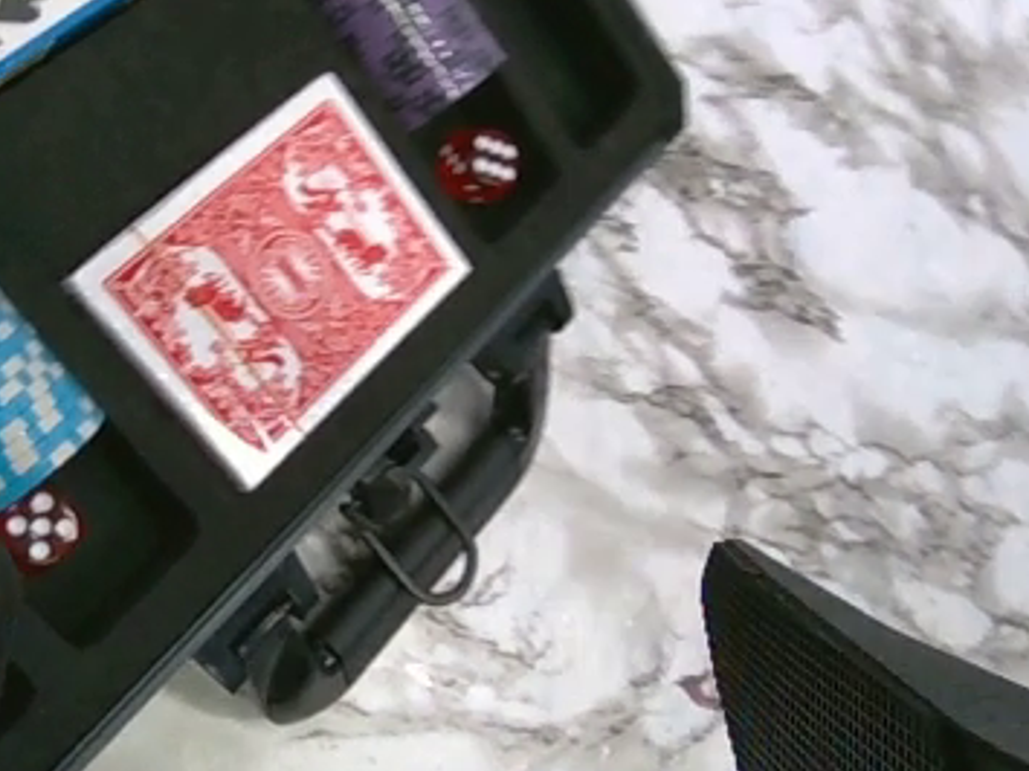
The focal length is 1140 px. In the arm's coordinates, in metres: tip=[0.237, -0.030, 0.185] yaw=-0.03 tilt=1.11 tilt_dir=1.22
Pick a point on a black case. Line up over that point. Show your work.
Black case: pixel (184, 566)
Going straight down, the gripper lands at: (68, 576)
Offset right in the image ~ 0.025 m
Offset up in the image ~ 0.003 m
Image right, in the arm's axes = (cos(yaw), sin(yaw)) = (cos(-0.03), sin(-0.03)) = (1.000, -0.030)
Image up, in the arm's axes = (-sin(yaw), cos(yaw)) = (0.030, 1.000)
Move = offset right * image right + offset up * image up = 0.025 * (1.000, -0.030) + 0.003 * (0.030, 1.000) = (0.025, 0.002) m
New position = tip + move = (0.237, -0.030) + (0.025, 0.002) = (0.262, -0.028) m
Distance to move = sqrt(0.025**2 + 0.002**2) = 0.025 m
Lined up before the move (within 0.02 m)? 0.025 >= 0.02, so no
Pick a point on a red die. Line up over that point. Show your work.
Red die: pixel (479, 160)
Going straight down, the gripper lands at: (68, 576)
Offset right in the image ~ 0.112 m
Offset up in the image ~ 0.121 m
Image right, in the arm's axes = (cos(yaw), sin(yaw)) = (cos(-0.03), sin(-0.03)) = (1.000, -0.030)
Image up, in the arm's axes = (-sin(yaw), cos(yaw)) = (0.030, 1.000)
Move = offset right * image right + offset up * image up = 0.112 * (1.000, -0.030) + 0.121 * (0.030, 1.000) = (0.116, 0.118) m
New position = tip + move = (0.237, -0.030) + (0.116, 0.118) = (0.353, 0.088) m
Distance to move = sqrt(0.116**2 + 0.118**2) = 0.165 m
Lined up before the move (within 0.02 m)? 0.165 >= 0.02, so no
